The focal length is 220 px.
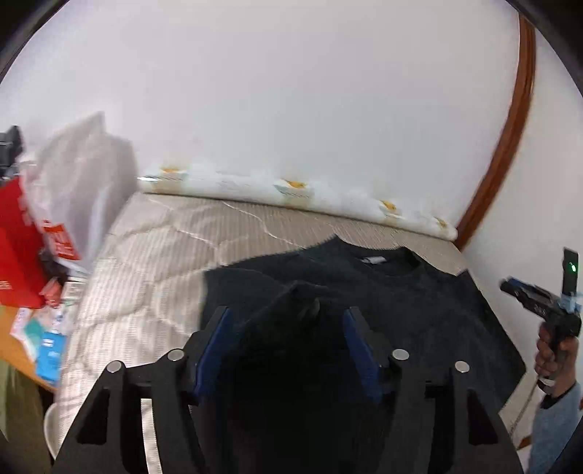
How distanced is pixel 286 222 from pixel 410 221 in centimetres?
34.3

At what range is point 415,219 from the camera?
0.525m

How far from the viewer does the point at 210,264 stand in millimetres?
272

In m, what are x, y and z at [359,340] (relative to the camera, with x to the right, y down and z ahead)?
(0.031, 0.038, 0.089)

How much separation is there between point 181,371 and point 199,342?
17mm

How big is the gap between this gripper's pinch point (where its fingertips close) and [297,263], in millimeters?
148

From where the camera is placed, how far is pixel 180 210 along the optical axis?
0.335m

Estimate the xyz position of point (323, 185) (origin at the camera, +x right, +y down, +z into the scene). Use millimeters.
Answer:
(68, -135, 433)

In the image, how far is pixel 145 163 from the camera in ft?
1.115

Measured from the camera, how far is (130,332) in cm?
17.2

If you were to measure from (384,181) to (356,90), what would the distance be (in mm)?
213

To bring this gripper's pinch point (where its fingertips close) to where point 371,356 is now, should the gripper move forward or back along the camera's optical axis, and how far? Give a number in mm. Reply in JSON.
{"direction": "back", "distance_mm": 56}

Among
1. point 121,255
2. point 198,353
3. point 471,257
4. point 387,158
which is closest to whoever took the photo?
point 198,353

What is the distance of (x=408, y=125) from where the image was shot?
14.52 inches

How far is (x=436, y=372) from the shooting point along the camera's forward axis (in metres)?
0.061

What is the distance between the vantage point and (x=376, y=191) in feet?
1.533

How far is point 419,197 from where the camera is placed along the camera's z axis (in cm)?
50.3

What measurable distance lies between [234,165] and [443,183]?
53.3 centimetres

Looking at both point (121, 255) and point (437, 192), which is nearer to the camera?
point (121, 255)

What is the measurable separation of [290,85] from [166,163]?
0.263 m

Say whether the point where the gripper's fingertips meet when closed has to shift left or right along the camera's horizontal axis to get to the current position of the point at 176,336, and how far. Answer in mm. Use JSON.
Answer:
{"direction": "left", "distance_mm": 109}

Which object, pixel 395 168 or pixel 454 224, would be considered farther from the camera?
pixel 454 224

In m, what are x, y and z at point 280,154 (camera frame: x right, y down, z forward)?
(-0.015, -0.180, 0.385)

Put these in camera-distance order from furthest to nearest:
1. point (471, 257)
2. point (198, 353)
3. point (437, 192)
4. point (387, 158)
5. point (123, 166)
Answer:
1. point (471, 257)
2. point (437, 192)
3. point (387, 158)
4. point (123, 166)
5. point (198, 353)

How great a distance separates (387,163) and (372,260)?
0.233 meters

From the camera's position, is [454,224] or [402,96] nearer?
[402,96]

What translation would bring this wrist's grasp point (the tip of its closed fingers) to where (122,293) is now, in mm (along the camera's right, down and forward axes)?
(-187, 11, 69)
